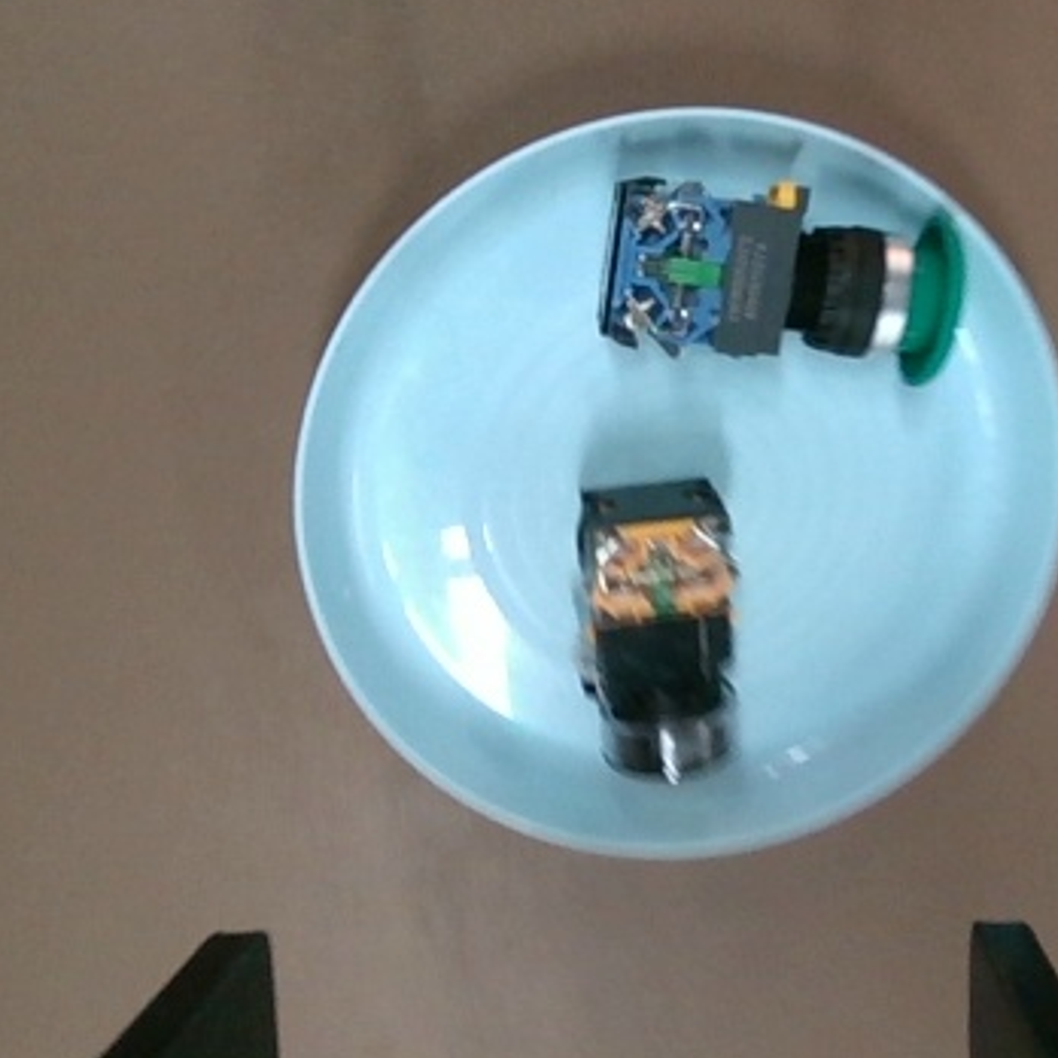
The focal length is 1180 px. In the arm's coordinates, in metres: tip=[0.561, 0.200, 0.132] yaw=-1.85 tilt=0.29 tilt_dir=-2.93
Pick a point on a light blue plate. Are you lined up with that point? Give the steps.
Light blue plate: pixel (898, 515)
Going straight down, the gripper lands at: (585, 605)
Gap right in the image ≈ 0.082 m
Gap up in the image ≈ 0.008 m
Image right, in the arm's axes = (cos(yaw), sin(yaw)) = (cos(-1.85), sin(-1.85)) = (-0.276, -0.961)
Image up, in the arm's axes = (-sin(yaw), cos(yaw)) = (0.961, -0.276)
Move = gap right * image right + gap up * image up = 0.082 * (-0.276, -0.961) + 0.008 * (0.961, -0.276) = (-0.015, -0.081) m
Target = tip + move = (0.561, 0.200) + (-0.015, -0.081) = (0.546, 0.119) m
Length of the move = sqrt((-0.015)^2 + (-0.081)^2) = 0.082 m
Lined up (within 0.02 m)? 0.082 >= 0.02, so no
